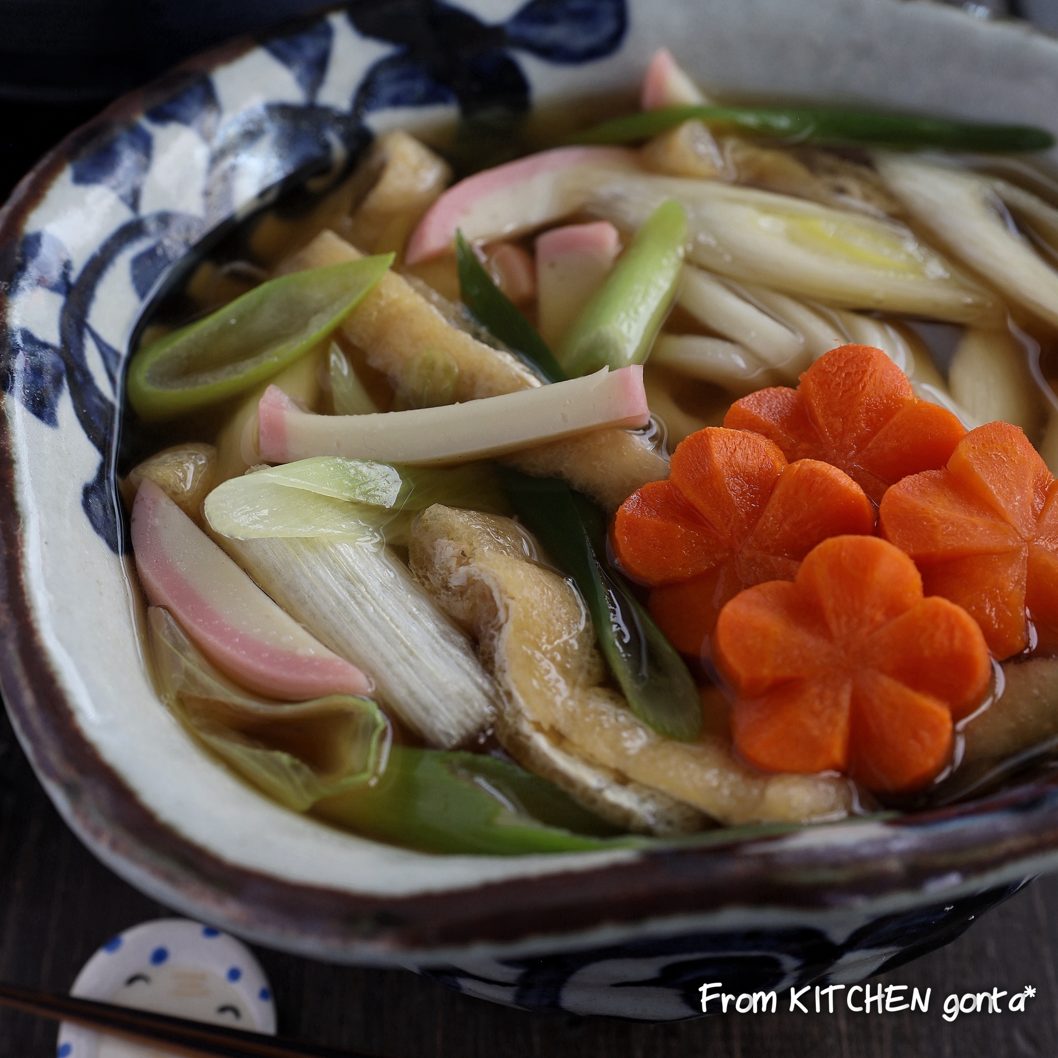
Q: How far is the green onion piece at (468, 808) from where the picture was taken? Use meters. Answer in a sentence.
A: From where the picture was taken, the green onion piece at (468, 808) is about 0.148 m away.
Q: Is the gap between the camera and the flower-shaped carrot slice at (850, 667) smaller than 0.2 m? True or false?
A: True.
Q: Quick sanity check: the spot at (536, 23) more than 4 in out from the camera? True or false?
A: True.
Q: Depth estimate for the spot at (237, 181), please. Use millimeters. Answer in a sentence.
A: Along the camera's viewing axis, the spot at (237, 181) is 207 mm out.
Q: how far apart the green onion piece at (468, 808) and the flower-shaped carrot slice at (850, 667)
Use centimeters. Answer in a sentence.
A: The direct distance between the green onion piece at (468, 808) and the flower-shaped carrot slice at (850, 667) works out to 4.2 cm.
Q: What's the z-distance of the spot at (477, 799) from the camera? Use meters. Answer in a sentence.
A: The spot at (477, 799) has a depth from the camera of 0.149 m.
